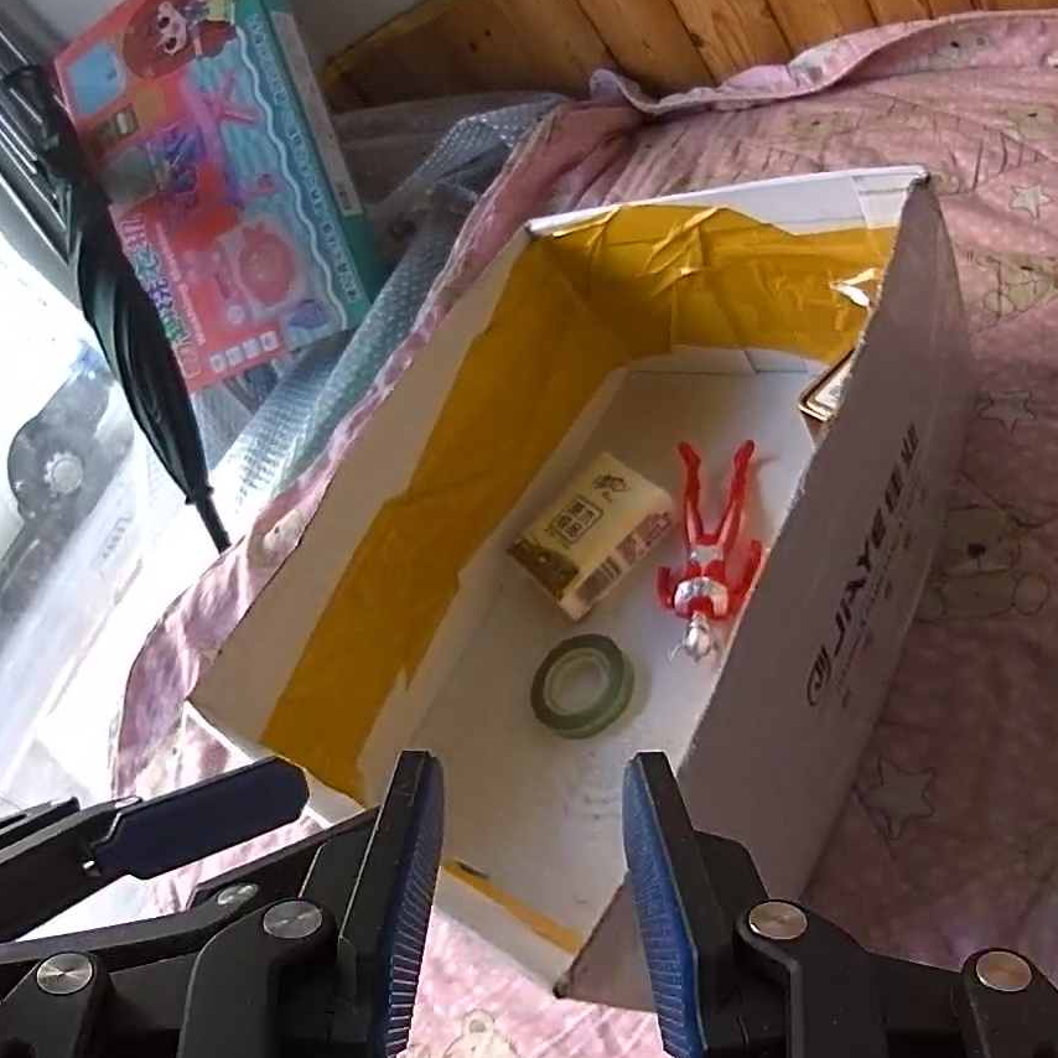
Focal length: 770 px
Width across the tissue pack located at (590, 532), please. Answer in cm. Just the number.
7.4
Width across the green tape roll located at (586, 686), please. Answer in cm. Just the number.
4.9
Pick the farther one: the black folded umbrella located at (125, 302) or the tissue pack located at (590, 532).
black folded umbrella
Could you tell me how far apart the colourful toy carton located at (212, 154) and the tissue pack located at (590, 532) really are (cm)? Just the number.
63.2
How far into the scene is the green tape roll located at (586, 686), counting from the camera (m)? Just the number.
0.340
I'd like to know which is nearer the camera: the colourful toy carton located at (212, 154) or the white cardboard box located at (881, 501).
white cardboard box
